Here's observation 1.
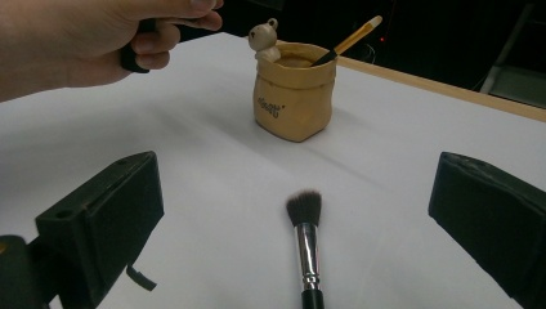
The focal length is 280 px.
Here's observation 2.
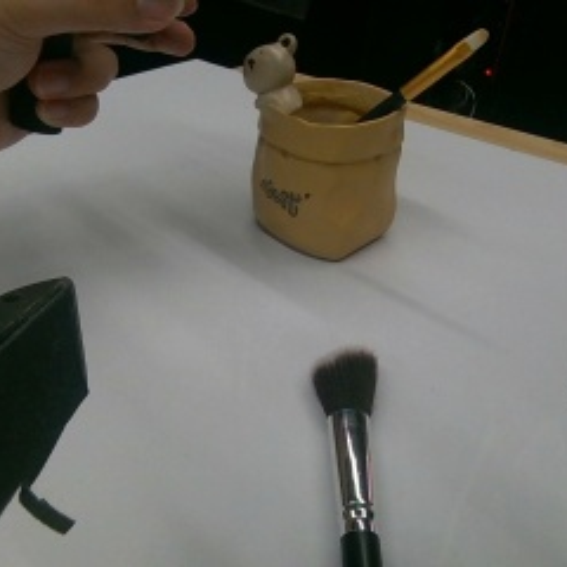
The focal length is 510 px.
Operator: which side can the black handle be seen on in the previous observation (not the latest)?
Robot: Left
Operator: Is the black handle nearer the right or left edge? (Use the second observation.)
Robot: Left
